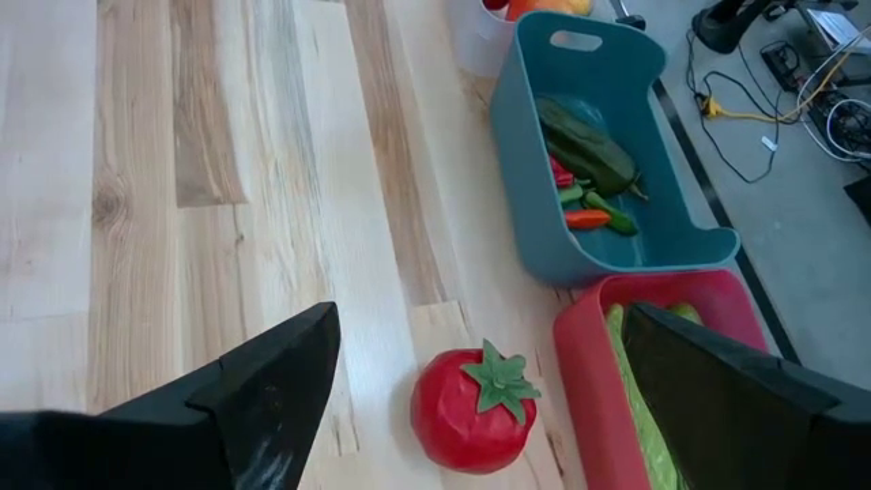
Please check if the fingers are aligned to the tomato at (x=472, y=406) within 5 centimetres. no
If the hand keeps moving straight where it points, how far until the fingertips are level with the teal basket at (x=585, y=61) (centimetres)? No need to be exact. 31 centimetres
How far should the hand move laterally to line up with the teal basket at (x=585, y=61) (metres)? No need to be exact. right: 0.11 metres
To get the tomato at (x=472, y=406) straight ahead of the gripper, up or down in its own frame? down
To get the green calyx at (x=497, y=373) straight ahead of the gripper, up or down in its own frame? down
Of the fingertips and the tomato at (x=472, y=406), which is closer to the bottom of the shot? the tomato at (x=472, y=406)
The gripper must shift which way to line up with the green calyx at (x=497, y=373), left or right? right
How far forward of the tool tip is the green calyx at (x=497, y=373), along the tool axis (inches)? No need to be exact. 4 inches
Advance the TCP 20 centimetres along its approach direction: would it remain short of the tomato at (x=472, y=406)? no
